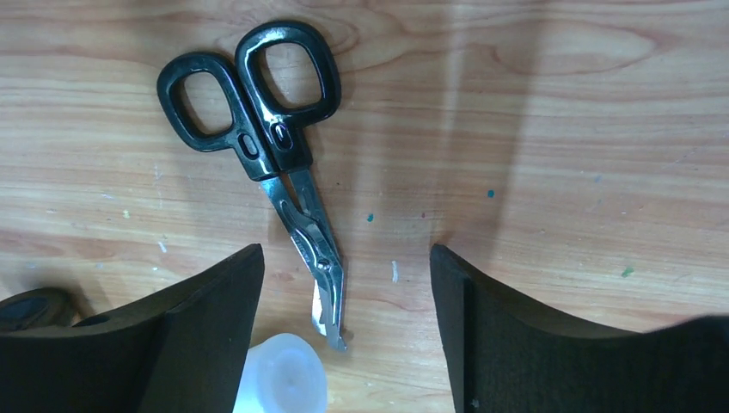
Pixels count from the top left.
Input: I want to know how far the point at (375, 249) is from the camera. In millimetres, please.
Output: 154 millimetres
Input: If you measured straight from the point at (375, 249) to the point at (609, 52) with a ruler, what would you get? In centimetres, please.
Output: 10 centimetres
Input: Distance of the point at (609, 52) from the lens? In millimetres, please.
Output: 106 millimetres
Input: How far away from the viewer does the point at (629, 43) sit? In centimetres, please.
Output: 10 centimetres
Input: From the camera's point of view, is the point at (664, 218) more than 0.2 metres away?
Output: no
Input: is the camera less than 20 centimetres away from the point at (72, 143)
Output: yes
